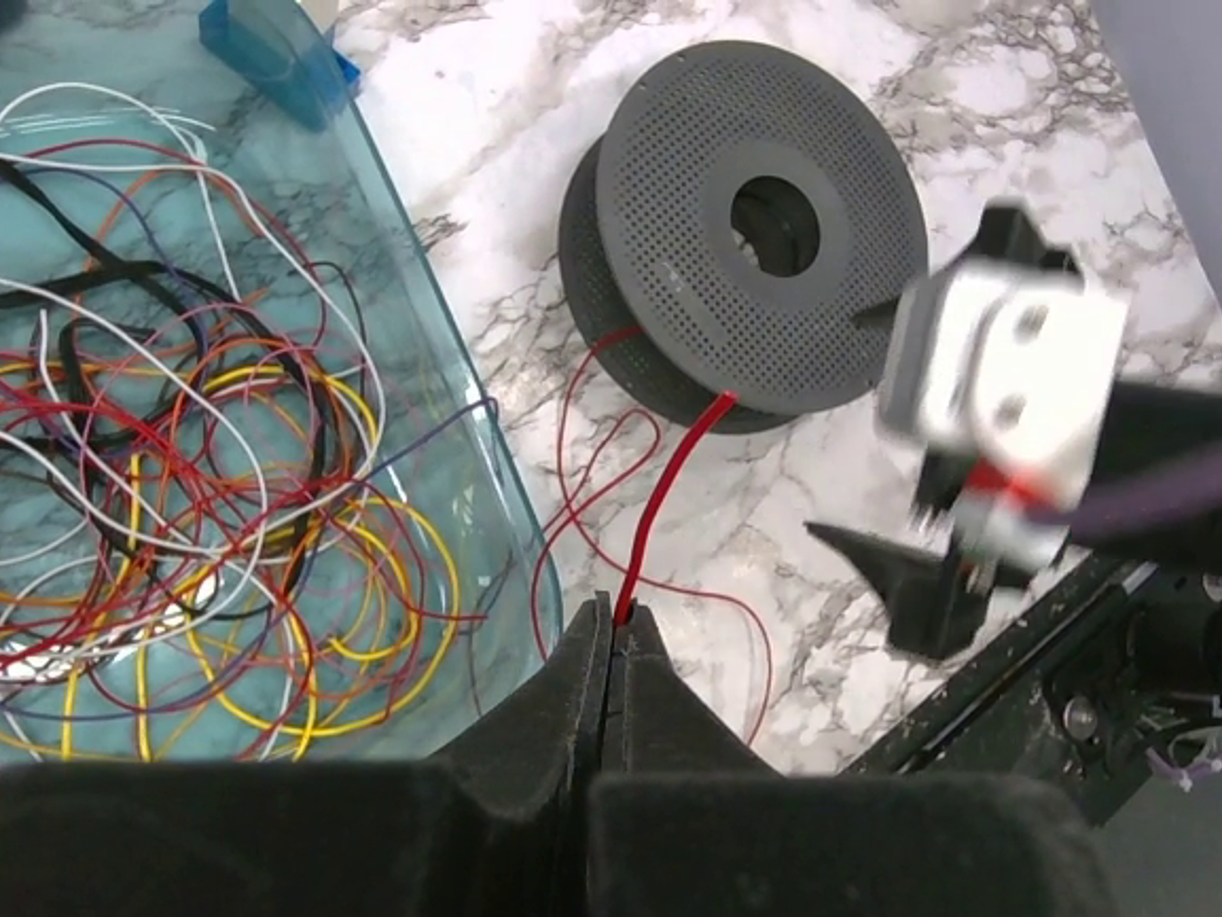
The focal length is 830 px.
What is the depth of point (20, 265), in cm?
35.0
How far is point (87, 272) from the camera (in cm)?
35.5
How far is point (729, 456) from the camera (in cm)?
48.6
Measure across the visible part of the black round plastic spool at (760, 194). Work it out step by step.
Real size ~ 20.7 cm
Edge pixels: (668, 419), (813, 66)
Apparent size = sqrt((813 - 668)**2 + (419 - 66)**2) = 382 px
